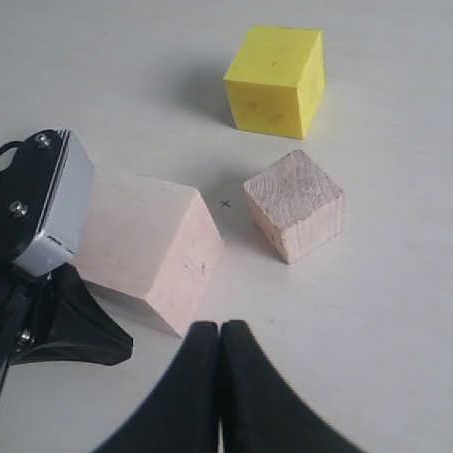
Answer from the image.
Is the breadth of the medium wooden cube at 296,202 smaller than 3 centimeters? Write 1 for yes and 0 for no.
0
